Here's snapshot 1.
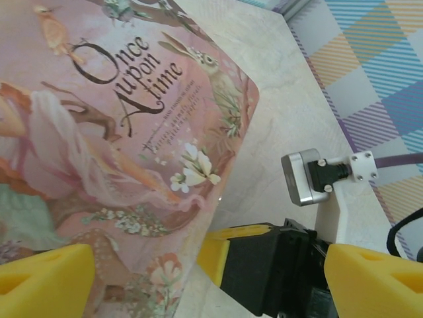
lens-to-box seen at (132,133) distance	0.150 meters.
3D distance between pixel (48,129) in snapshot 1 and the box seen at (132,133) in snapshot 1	0.042 meters.
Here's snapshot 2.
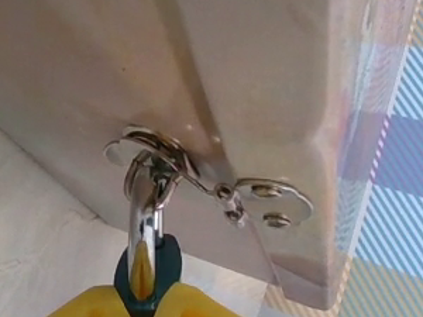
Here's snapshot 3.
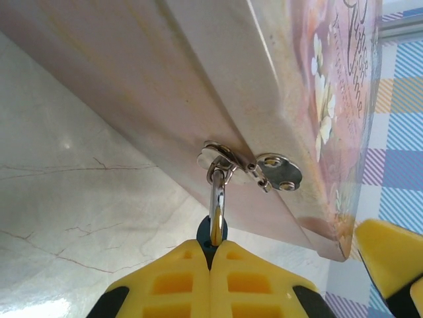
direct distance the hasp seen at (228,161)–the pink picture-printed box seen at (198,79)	0.035 meters.
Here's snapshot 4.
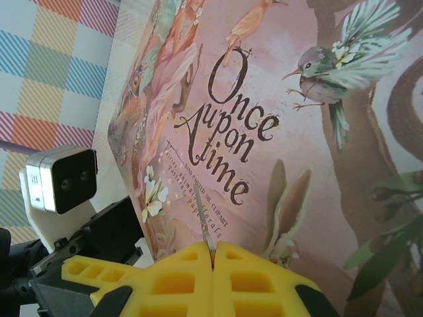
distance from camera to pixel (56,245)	0.191 meters.
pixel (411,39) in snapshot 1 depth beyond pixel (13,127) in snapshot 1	0.390 meters.
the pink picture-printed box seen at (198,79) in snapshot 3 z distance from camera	0.061 meters.
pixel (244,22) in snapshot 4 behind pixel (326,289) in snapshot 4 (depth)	0.047 meters.
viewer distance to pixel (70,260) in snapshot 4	0.158 meters.
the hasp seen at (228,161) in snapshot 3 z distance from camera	0.089 meters.
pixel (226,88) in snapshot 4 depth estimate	0.122 meters.
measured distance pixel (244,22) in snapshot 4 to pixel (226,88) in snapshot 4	0.032 meters.
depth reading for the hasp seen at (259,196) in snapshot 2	0.106 meters.
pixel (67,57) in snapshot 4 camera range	0.652 meters.
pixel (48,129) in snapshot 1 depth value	0.124 meters.
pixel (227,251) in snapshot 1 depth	0.191 meters.
